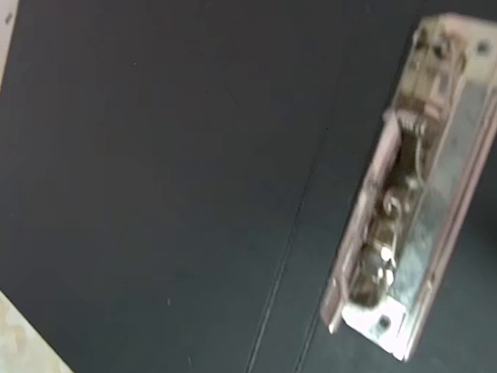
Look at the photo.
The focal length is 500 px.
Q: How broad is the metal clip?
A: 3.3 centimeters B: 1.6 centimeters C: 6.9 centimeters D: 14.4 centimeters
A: A
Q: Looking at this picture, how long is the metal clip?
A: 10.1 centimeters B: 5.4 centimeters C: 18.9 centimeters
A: A
